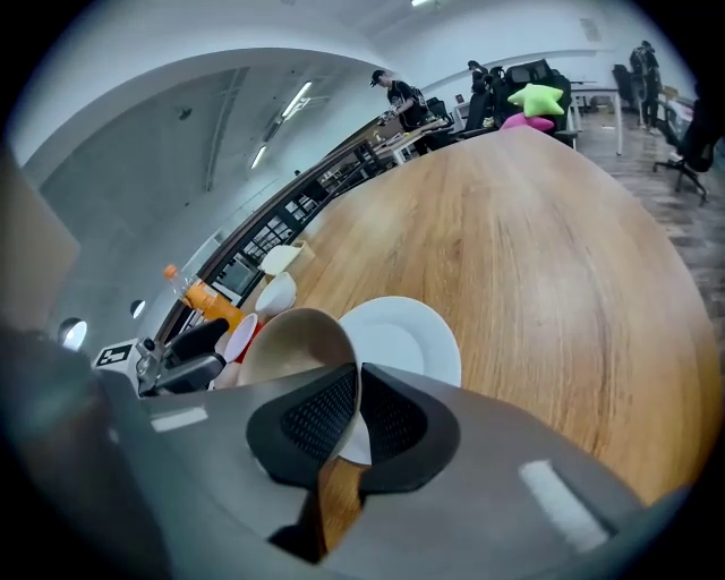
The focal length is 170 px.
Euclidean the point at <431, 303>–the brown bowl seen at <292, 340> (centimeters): 13.6
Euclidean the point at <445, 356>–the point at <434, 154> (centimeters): 70.3
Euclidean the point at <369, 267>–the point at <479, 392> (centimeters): 21.5
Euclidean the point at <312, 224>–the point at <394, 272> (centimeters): 71.2
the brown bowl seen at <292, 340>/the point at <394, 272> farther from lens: point at <394, 272>
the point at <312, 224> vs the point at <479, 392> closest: point at <479, 392>
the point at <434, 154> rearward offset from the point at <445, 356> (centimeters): 40.2
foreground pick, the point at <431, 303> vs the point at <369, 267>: point at <431, 303>
